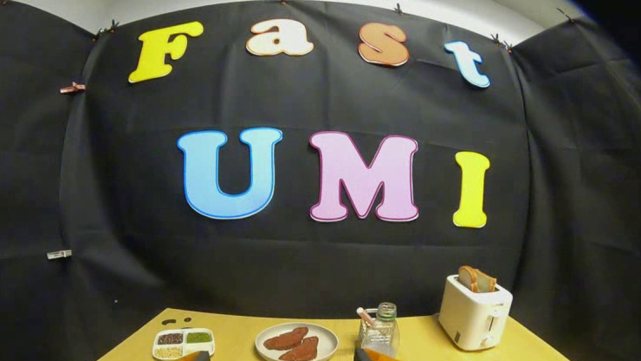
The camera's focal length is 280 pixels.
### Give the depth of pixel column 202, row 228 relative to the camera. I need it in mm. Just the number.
782

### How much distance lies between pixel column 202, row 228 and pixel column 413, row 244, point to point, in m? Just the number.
0.665

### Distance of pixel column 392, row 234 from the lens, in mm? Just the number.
855

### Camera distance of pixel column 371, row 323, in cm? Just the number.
50.9

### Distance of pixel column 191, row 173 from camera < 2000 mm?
Yes.

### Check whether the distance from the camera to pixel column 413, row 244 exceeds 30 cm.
Yes.

